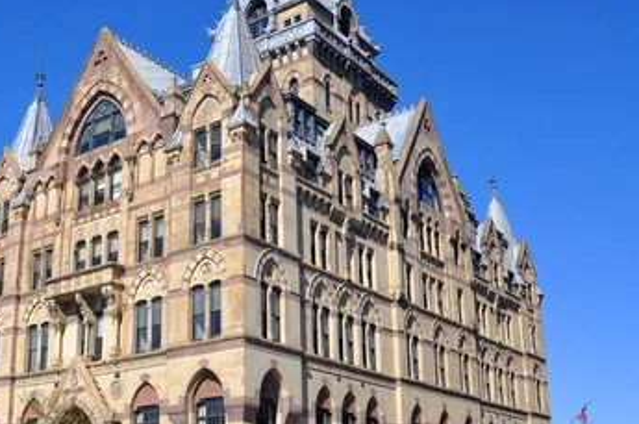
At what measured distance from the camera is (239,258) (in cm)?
3991

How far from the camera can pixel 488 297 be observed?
218ft

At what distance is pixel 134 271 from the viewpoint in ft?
146

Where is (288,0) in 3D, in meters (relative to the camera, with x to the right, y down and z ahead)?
(-2.26, -15.00, 65.69)

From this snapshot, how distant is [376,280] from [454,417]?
37.6ft

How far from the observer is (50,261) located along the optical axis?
4886 centimetres

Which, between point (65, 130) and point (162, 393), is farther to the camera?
point (65, 130)

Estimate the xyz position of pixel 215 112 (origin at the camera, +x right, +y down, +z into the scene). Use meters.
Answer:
(-4.94, -4.77, 43.66)

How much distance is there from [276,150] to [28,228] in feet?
52.3

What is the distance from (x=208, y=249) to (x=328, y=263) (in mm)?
7715

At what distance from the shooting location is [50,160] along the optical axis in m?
50.9

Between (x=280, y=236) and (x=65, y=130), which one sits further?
(x=65, y=130)

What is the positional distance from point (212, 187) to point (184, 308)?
5712 millimetres

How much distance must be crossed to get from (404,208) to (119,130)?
1790 cm

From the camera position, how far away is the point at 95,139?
49.5 m

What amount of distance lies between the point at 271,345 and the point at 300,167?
10.2 meters

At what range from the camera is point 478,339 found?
206 feet

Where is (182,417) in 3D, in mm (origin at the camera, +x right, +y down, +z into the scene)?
(-5978, 8995, 39636)

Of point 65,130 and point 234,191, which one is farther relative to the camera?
point 65,130

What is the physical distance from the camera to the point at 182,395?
3975 cm

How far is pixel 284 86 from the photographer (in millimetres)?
62294
